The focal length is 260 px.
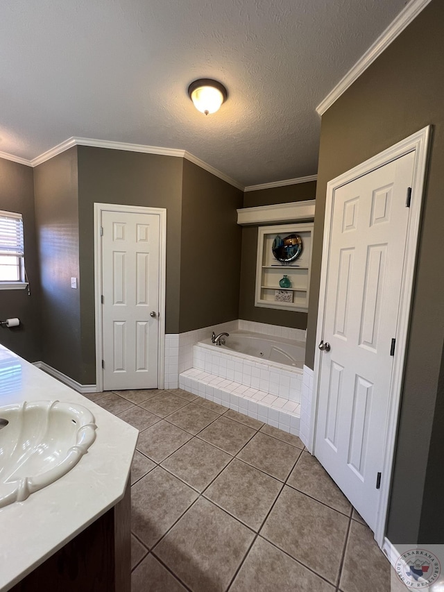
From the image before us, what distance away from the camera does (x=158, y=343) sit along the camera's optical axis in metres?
2.90

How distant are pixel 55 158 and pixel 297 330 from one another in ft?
11.7

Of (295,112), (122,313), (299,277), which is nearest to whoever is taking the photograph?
(295,112)

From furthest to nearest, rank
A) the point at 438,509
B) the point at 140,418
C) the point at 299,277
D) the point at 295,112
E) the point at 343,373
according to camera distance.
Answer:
the point at 299,277 → the point at 140,418 → the point at 295,112 → the point at 343,373 → the point at 438,509

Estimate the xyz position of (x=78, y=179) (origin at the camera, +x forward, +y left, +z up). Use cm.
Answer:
(260, 145, 118)

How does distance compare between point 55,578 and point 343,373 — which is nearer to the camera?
point 55,578

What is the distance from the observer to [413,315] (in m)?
1.19

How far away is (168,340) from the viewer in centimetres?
291

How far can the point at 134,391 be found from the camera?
2.88 meters

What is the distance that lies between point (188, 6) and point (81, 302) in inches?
97.7

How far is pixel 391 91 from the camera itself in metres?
1.33

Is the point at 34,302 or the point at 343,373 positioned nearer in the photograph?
the point at 343,373

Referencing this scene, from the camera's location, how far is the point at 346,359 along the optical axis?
5.31ft

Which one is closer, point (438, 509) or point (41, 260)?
point (438, 509)

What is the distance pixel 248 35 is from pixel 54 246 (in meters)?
2.71

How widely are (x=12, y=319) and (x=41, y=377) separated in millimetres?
2394

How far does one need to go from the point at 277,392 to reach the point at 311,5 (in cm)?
269

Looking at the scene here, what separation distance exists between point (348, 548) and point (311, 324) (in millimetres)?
1279

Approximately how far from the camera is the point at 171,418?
2391mm

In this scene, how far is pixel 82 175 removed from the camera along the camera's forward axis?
8.52 ft

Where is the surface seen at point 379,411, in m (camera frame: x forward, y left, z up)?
(1.36, -0.84, -0.61)

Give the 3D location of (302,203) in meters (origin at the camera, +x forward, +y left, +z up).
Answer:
(3.12, -0.97, 1.12)

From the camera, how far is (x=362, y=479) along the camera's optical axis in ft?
4.82
